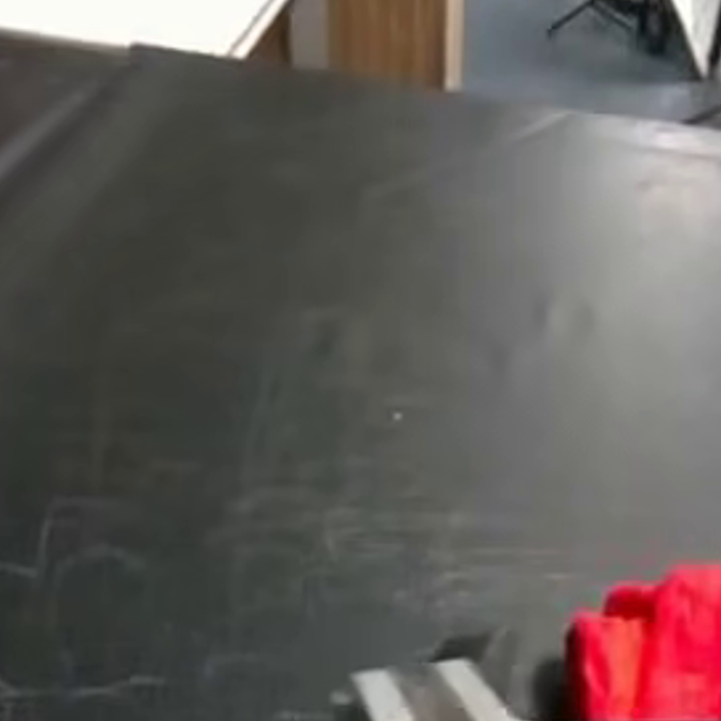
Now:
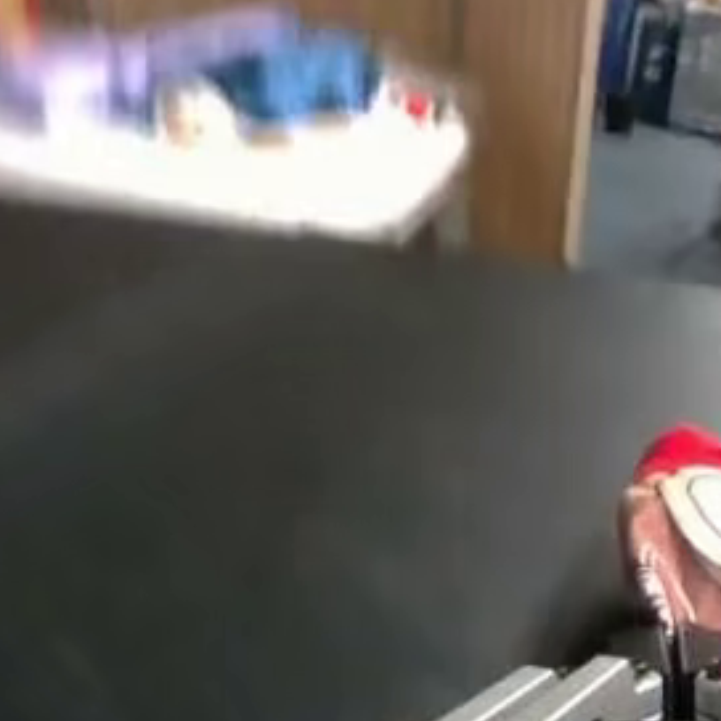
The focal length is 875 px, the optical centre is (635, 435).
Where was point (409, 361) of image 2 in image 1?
[302, 228]
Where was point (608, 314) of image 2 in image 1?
[516, 150]
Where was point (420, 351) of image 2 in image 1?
[312, 213]
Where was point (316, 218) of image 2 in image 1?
[153, 30]
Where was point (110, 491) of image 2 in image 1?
out of view
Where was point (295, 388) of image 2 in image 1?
[175, 275]
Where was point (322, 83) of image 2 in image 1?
out of view
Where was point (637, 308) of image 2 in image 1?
[547, 141]
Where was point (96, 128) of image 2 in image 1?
out of view
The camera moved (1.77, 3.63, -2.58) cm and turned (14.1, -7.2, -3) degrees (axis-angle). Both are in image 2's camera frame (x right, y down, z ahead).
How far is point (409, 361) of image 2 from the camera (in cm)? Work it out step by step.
Match in image 1: (302, 228)
Lens distortion: small
With the camera's turn undone = (302, 228) rotated by (-14.1, 7.2, 3) degrees = (435, 438)
Parallax in y = 438 - 361 = 77 px
Pixels from centre = 438 - 435 = 3 px
Depth = (focal length * move down - pixels from centre * move ahead) / parallax = (875 * 3.63 - 3 * (-2.58)) / 77 = (3176.25 - (-7.74)) / 77 = 3183.99 / 77 = 41.4 cm
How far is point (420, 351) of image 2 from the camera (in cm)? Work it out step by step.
Match in image 1: (312, 213)
Lens distortion: small
With the camera's turn undone = (312, 213) rotated by (-14.1, 7.2, 3) degrees = (446, 424)
Parallax in y = 424 - 351 = 73 px
Pixels from centre = 424 - 435 = -11 px
Depth = (focal length * move down - pixels from centre * move ahead) / parallax = (875 * 3.63 - (-11) * (-2.58)) / 73 = (3176.25 - 28.38) / 73 = 3147.87 / 73 = 43.1 cm
